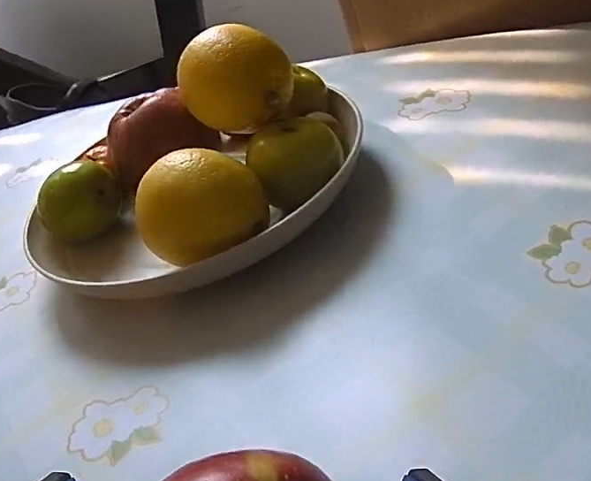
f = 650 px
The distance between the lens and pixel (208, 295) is 30.6 centimetres.
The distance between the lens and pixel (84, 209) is 34.8 centimetres.
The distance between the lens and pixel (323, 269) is 29.8 centimetres.
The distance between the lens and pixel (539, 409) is 20.7 centimetres.
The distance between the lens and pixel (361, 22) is 52.8 centimetres.
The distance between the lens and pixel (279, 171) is 31.0 centimetres.
